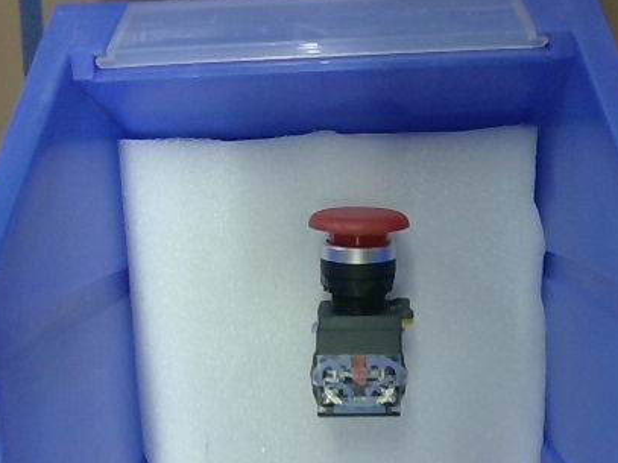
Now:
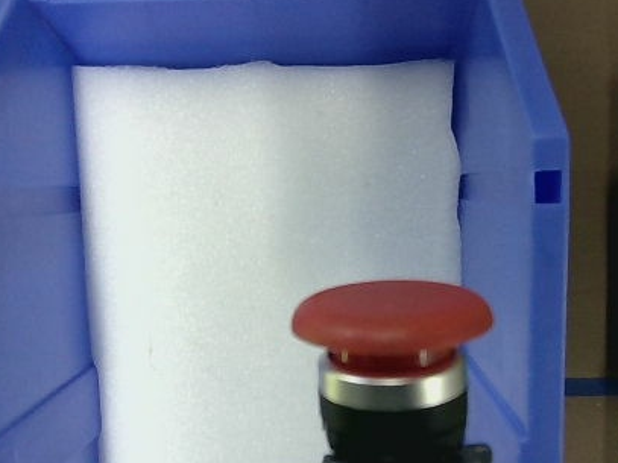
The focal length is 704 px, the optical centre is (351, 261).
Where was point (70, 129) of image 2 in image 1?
[117, 211]
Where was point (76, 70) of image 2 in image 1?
[123, 144]
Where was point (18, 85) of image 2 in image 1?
[63, 179]
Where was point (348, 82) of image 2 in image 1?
[420, 152]
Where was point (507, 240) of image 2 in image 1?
out of view
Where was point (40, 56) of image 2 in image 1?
[84, 140]
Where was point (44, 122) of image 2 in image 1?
[91, 212]
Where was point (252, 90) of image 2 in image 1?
[314, 163]
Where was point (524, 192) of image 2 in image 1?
out of view
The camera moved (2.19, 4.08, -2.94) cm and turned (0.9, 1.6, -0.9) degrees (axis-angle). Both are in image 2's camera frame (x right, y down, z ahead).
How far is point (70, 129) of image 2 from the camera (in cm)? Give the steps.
Same point in image 1: (117, 211)
Lens distortion: small
With the camera's turn undone = (117, 211) rotated by (-0.9, -1.6, 0.9) degrees = (96, 218)
Parallax in y = 218 - 129 = 89 px
Pixels from centre = 218 - 261 = -43 px
Depth = (focal length · move down - pixels from centre · move ahead) / parallax = (704 · 4.08 - (-43) · (-2.94)) / 89 = (2872.32 - 126.42) / 89 = 2745.9 / 89 = 30.9 cm
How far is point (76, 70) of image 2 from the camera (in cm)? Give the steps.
Same point in image 1: (123, 144)
Lens distortion: small
With the camera's turn undone = (123, 144) rotated by (-0.9, -1.6, 0.9) degrees = (103, 151)
Parallax in y = 151 - 70 = 81 px
Pixels from centre = 151 - 261 = -110 px
Depth = (focal length · move down - pixels from centre · move ahead) / parallax = (704 · 4.08 - (-110) · (-2.94)) / 81 = (2872.32 - 323.4) / 81 = 2548.92 / 81 = 31.5 cm
